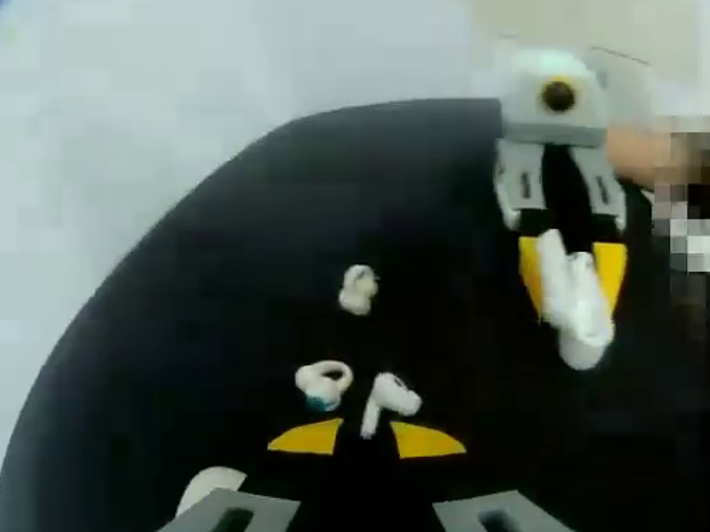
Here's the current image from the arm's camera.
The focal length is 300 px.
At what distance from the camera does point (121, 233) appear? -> Depth: 392 mm.
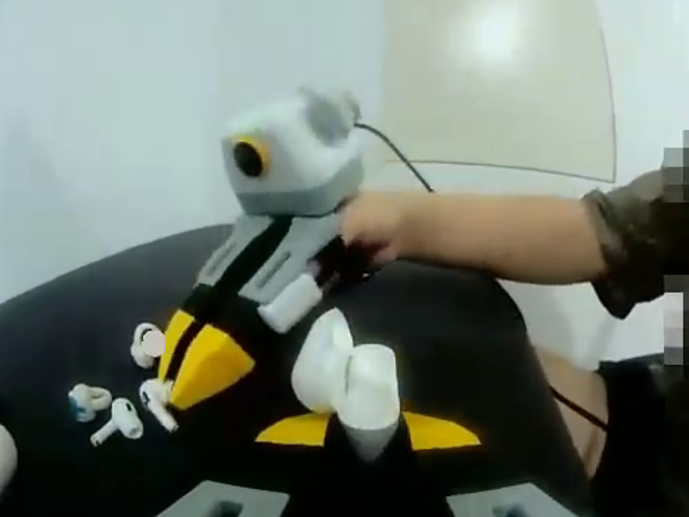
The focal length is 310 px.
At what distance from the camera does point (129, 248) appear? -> Depth: 568 mm.
